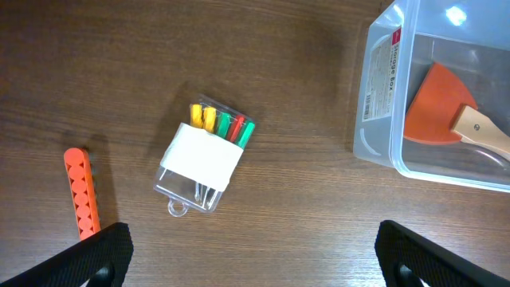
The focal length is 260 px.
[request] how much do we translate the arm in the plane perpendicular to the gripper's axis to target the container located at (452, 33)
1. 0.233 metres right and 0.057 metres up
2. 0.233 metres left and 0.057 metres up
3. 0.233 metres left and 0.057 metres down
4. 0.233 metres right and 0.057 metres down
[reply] 1
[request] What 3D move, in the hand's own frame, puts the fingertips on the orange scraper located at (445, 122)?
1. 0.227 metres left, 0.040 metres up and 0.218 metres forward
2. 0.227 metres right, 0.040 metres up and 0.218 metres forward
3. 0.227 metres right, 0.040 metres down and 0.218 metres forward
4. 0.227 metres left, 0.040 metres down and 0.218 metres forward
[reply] 3
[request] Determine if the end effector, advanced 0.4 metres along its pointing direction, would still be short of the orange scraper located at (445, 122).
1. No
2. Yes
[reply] 1
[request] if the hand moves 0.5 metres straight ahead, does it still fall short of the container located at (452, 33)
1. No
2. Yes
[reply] 1
